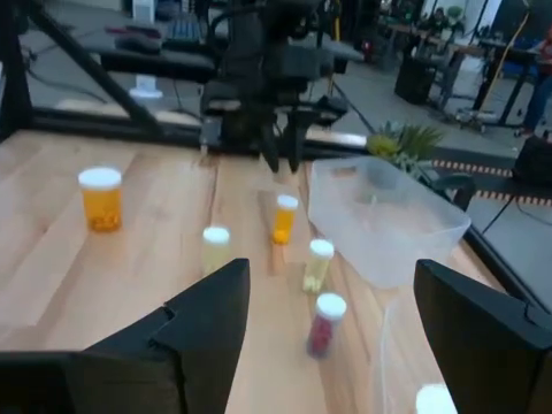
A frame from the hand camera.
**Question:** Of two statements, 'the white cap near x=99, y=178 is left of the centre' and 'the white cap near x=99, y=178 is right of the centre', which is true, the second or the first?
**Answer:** the first

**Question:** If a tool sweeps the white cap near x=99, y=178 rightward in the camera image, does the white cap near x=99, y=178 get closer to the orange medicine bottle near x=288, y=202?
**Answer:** yes

